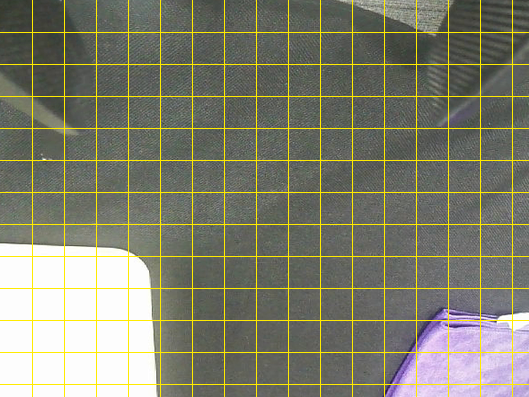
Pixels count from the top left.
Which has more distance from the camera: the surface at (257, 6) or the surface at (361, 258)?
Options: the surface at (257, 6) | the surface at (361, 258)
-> the surface at (361, 258)
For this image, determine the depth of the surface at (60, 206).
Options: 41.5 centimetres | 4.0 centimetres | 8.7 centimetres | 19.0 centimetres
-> 41.5 centimetres
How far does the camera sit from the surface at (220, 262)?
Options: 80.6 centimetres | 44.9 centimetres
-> 44.9 centimetres
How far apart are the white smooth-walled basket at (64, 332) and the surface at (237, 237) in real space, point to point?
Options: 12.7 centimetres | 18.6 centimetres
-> 18.6 centimetres
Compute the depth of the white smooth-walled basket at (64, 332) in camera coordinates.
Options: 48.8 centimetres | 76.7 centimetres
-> 48.8 centimetres
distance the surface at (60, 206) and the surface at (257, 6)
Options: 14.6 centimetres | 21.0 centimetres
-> 21.0 centimetres
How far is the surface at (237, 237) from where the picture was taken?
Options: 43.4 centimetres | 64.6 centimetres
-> 43.4 centimetres
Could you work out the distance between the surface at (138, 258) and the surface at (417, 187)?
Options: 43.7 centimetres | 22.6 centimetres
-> 22.6 centimetres
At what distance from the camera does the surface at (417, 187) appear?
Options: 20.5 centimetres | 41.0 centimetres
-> 41.0 centimetres
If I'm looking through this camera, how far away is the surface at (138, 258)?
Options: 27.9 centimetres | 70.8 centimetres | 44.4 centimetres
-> 44.4 centimetres
